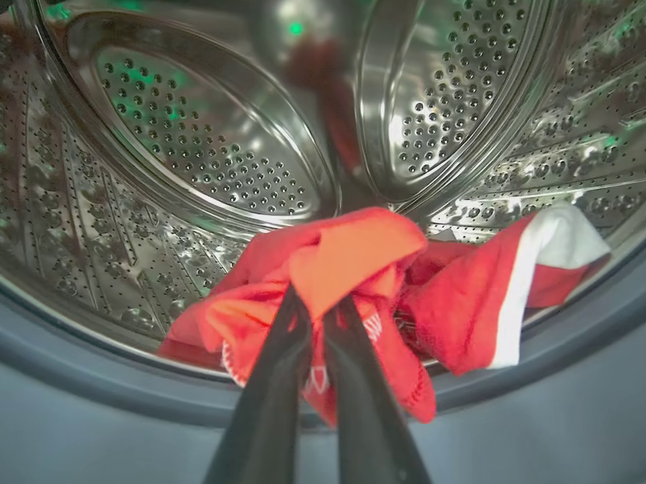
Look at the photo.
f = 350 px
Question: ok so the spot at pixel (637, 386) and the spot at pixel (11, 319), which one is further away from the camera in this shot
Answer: The spot at pixel (11, 319).

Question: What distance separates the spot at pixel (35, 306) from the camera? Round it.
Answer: Roughly 16 cm.

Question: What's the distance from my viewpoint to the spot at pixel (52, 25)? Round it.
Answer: Roughly 25 cm.

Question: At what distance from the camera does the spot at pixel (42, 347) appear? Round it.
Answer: Roughly 16 cm.

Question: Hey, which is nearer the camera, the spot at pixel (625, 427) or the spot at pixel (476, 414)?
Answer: The spot at pixel (625, 427).

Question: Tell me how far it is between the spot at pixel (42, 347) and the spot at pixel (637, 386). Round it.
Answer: Roughly 25 cm.

